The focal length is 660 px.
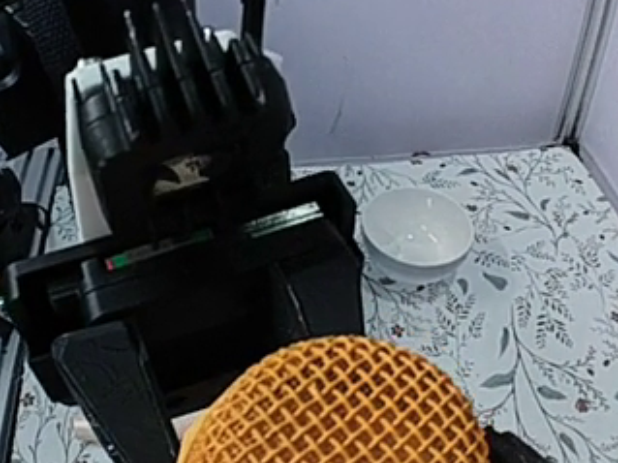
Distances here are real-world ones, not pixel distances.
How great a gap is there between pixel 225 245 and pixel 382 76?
2.336ft

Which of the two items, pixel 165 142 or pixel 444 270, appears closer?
pixel 165 142

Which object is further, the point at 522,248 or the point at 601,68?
the point at 601,68

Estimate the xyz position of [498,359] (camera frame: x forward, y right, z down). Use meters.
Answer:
(0.636, 0.190, 0.129)

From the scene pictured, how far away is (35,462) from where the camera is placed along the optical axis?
0.53 meters

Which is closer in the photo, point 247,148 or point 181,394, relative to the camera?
point 247,148

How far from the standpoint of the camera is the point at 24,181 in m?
0.80

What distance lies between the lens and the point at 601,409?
591mm

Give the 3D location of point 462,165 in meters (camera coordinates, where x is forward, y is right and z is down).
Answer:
(0.857, 0.203, -0.083)

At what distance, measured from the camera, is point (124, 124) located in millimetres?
103

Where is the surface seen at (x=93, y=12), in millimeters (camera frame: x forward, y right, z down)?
(178, -62, -64)

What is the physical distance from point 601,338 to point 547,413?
119mm

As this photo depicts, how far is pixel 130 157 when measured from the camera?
0.11 metres

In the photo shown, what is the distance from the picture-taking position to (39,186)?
0.79m

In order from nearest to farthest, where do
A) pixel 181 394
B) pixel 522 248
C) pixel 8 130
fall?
pixel 181 394, pixel 8 130, pixel 522 248

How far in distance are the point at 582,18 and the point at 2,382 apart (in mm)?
834

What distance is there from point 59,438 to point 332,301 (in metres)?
0.47

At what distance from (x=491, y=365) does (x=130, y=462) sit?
54.2 cm

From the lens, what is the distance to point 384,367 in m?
0.09

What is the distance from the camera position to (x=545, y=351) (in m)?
0.64

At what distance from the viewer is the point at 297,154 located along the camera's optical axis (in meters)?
0.91

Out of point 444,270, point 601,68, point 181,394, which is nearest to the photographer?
point 181,394
